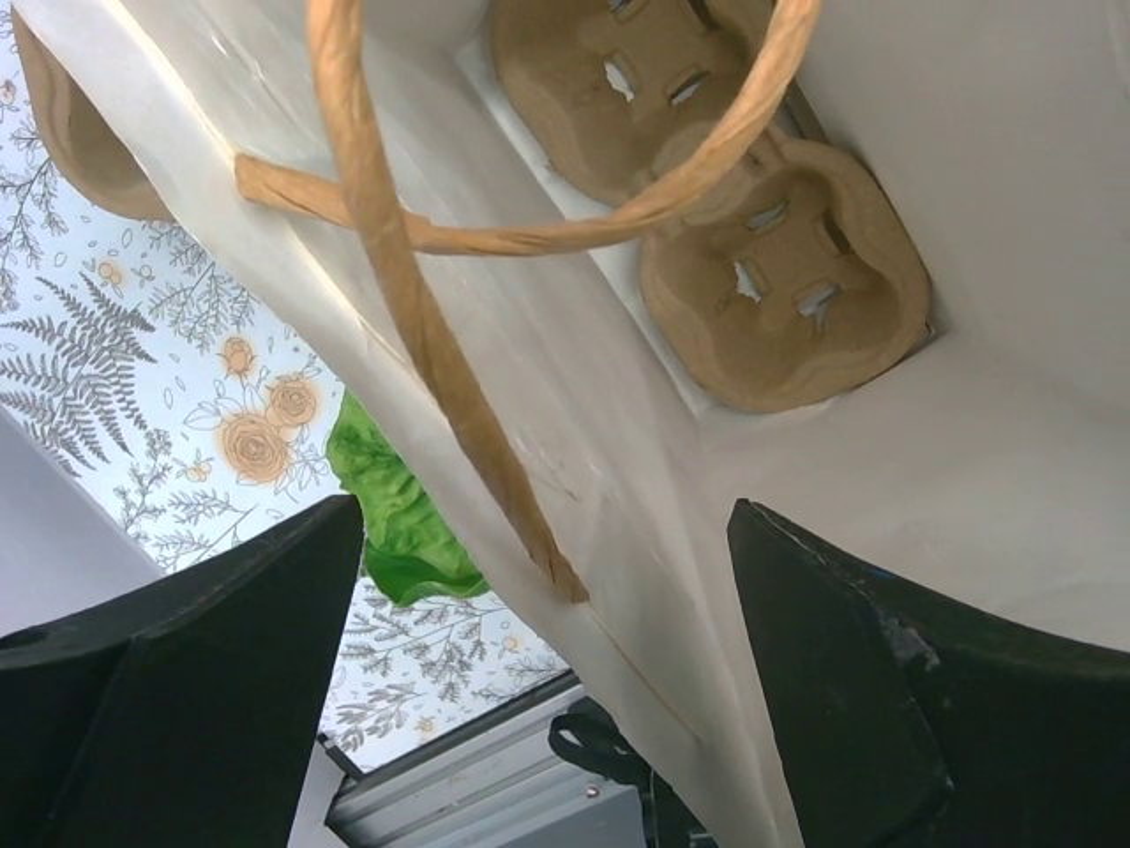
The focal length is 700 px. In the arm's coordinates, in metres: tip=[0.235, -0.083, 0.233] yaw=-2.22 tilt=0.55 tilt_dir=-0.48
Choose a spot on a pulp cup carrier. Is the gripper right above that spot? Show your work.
Pulp cup carrier: pixel (777, 283)
Going straight down, the gripper lands at: (594, 326)
Error right in the picture ≈ 0.083 m
Error up in the picture ≈ 0.026 m
Picture right, in the arm's axes = (cos(yaw), sin(yaw)) = (cos(-2.22), sin(-2.22)) = (-0.605, -0.797)
Picture up, in the arm's axes = (-sin(yaw), cos(yaw)) = (0.797, -0.605)
Move = error right × picture right + error up × picture up = 0.083 × (-0.605, -0.797) + 0.026 × (0.797, -0.605) = (-0.029, -0.082) m
Goal = tip + move = (0.235, -0.083) + (-0.029, -0.082) = (0.206, -0.165) m
Distance to move = √((-0.029)² + (-0.082)²) = 0.087 m
Lined up (within 0.02 m)? 0.087 ≥ 0.02, so no
